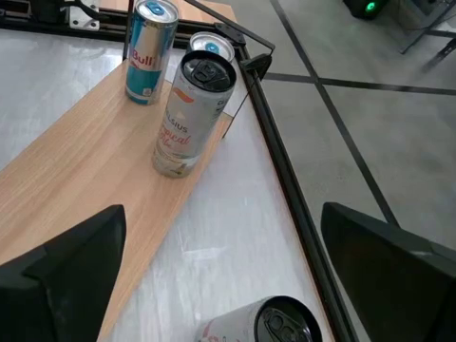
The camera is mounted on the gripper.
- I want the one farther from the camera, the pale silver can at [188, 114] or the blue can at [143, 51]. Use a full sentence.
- Between the pale silver can at [188, 114] and the blue can at [143, 51], the more distant from the lens is the blue can.
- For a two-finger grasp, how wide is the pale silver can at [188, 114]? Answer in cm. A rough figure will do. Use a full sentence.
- The width of the pale silver can at [188, 114] is 5 cm.
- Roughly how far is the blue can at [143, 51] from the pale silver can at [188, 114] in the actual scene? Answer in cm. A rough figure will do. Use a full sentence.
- In the real scene, the blue can at [143, 51] and the pale silver can at [188, 114] are separated by 12 cm, point to point.
